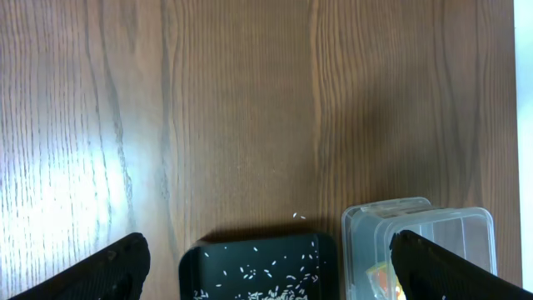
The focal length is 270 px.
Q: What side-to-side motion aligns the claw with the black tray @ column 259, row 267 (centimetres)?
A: left 1.1cm
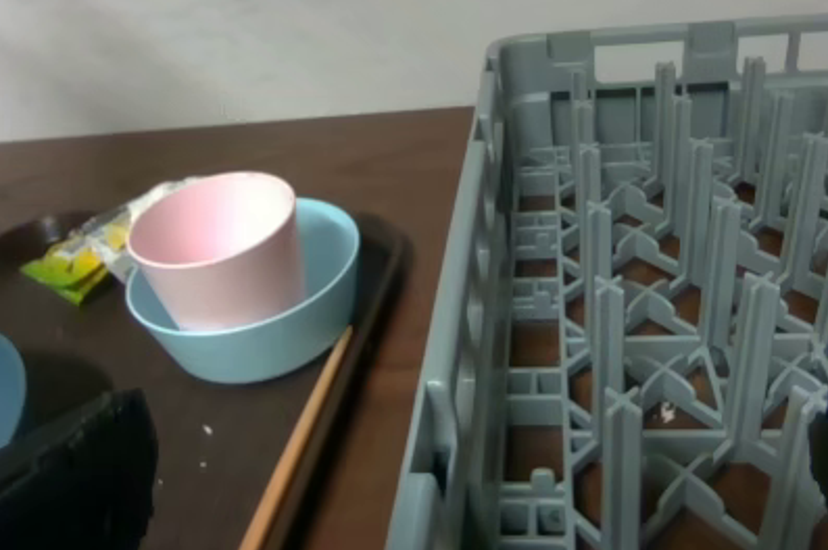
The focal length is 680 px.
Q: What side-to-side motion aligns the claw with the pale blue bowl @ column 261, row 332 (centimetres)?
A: left 9.6cm
